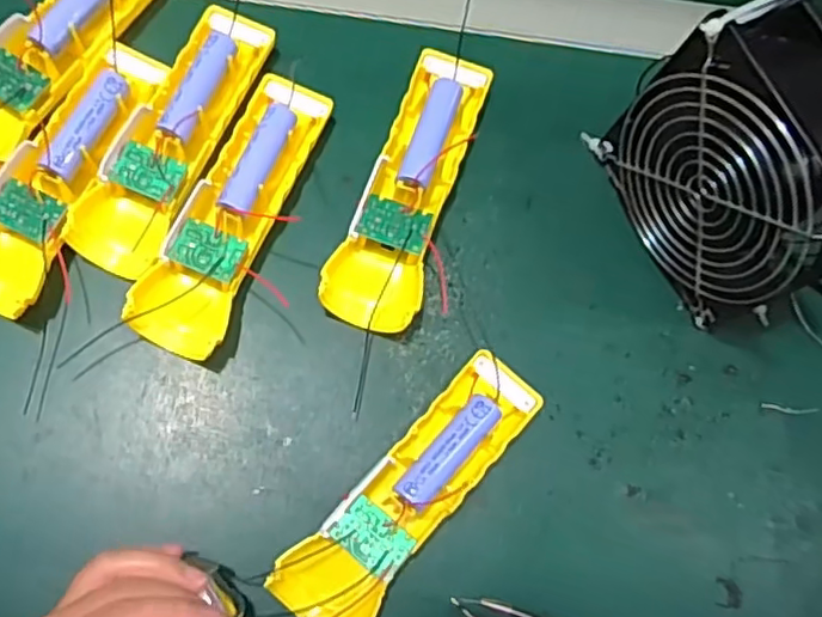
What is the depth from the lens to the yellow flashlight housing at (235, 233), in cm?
38.2
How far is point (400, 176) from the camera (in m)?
0.376
